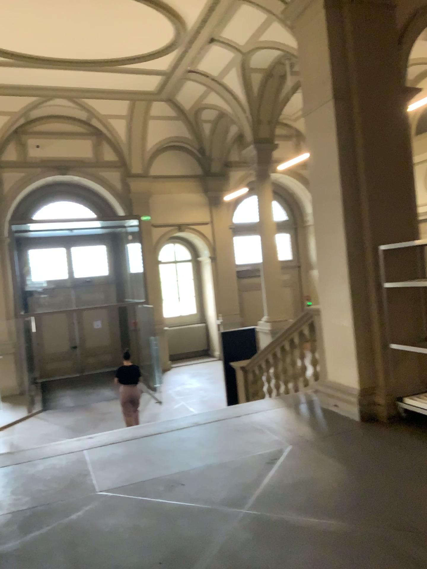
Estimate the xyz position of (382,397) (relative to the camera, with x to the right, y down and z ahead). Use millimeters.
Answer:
(1631, 1116, 4664)

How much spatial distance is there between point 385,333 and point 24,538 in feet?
11.4

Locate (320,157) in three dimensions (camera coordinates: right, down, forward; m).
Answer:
(1.06, -1.25, 4.80)

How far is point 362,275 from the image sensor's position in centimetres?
466

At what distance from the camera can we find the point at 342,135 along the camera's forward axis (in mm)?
4691

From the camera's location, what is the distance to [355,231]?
464 centimetres

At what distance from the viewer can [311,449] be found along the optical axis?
396cm

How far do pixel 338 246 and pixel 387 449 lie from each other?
1.99 meters

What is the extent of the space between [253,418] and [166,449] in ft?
3.51

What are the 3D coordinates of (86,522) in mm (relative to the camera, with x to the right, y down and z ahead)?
(-818, 1536, 3082)

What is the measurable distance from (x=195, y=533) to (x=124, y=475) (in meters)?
1.09

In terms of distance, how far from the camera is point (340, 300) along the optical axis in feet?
16.4

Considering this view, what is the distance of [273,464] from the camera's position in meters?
3.72

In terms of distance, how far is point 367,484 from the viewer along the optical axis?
10.7ft

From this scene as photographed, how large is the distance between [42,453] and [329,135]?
13.4ft

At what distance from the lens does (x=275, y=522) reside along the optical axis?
287 centimetres

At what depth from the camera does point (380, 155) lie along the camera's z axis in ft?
15.1
